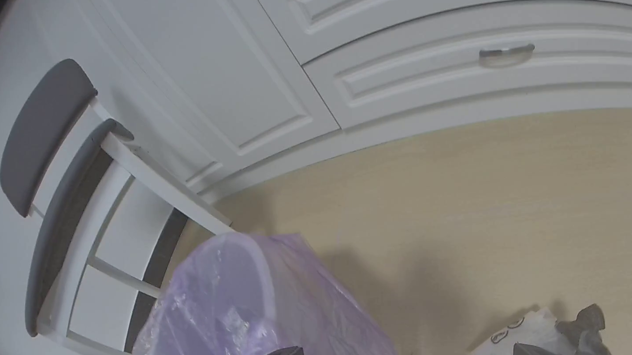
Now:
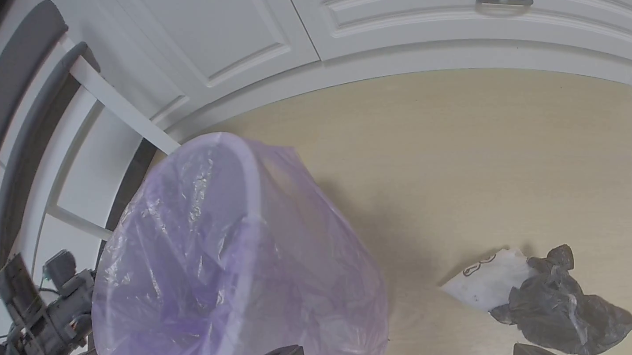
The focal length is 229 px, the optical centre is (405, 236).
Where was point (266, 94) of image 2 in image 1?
[293, 160]
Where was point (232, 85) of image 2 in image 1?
[261, 154]
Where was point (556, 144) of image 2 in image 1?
[577, 189]
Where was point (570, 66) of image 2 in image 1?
[580, 102]
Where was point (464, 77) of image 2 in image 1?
[478, 131]
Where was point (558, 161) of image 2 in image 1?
[581, 207]
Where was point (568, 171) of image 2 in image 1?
[592, 217]
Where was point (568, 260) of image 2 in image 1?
[599, 320]
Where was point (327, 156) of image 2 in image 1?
[354, 222]
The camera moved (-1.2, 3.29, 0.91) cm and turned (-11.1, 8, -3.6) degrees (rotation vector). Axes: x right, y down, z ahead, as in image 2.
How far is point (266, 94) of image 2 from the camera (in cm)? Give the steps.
Match in image 1: (293, 160)
Lens distortion: too large to triangulate
Estimated depth ≈ 51.5 cm
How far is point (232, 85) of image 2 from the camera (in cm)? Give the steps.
Match in image 1: (261, 154)
Lens distortion: too large to triangulate
Estimated depth ≈ 45.4 cm
